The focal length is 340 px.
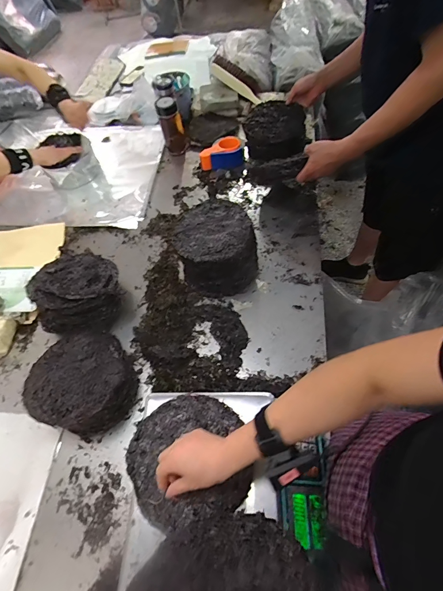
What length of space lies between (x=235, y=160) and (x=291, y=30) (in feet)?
2.27

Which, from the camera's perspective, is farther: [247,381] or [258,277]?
[258,277]

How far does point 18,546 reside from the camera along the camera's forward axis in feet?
2.15

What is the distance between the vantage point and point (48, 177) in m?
1.18

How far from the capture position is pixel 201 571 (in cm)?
35.9

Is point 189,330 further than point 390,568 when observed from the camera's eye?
Yes

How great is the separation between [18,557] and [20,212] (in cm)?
109.4

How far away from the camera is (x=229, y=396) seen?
605 millimetres

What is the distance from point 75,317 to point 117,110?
897 mm

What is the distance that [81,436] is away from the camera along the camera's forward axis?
75.5cm

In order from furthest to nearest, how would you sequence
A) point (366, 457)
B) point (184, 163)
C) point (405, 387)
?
point (184, 163) > point (366, 457) > point (405, 387)

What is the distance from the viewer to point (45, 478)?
2.349ft

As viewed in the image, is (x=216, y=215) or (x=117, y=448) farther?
(x=216, y=215)

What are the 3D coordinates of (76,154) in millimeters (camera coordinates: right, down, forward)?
(-495, -483, 1159)

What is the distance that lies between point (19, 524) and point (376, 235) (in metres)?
1.45

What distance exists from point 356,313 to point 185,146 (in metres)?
0.90

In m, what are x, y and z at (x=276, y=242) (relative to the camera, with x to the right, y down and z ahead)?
(0.161, -0.156, 0.994)

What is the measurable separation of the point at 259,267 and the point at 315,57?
0.90m

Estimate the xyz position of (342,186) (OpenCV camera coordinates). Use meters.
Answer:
(0.662, -0.599, 1.862)

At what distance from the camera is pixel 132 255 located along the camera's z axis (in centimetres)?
103.5

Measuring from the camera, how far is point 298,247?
38.22 inches

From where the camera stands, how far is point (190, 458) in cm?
46.6

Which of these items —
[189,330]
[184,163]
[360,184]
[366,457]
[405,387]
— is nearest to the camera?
[405,387]
